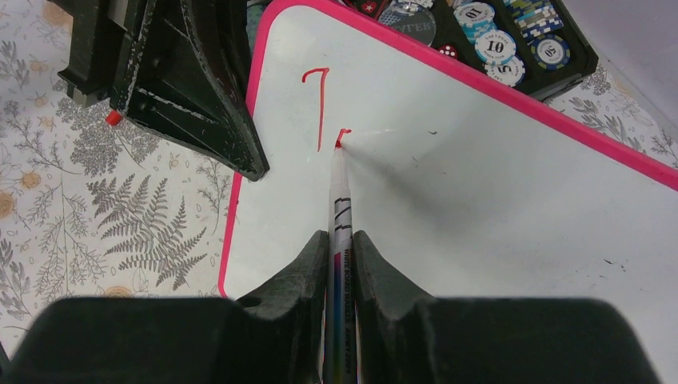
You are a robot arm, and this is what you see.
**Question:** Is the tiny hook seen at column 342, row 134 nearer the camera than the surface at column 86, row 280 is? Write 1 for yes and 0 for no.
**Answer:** 1

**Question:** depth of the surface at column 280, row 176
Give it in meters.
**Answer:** Around 0.211 m.

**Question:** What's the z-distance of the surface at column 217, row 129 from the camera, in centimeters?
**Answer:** It's 19.3 cm away.

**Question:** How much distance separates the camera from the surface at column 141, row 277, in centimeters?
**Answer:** 35.7 cm, roughly.

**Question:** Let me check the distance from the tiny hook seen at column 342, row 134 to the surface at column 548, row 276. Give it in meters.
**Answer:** That's roughly 0.126 m.

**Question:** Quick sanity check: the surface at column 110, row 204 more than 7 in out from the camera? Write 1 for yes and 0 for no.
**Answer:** 1

